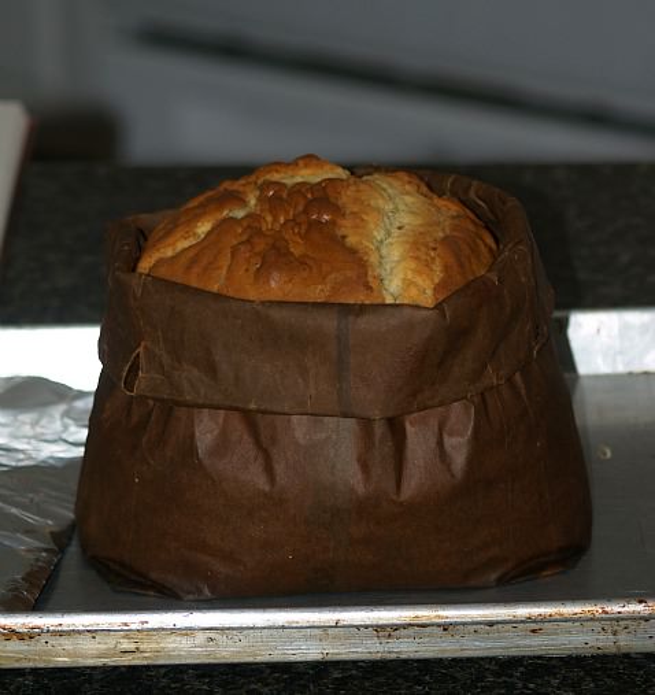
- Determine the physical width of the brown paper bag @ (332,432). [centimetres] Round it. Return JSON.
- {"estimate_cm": 21}
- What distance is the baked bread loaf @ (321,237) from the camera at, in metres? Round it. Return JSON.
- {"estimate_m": 1.02}
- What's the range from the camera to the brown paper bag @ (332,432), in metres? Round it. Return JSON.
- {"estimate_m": 0.99}
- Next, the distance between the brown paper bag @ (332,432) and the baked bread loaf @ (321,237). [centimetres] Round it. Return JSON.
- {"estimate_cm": 9}
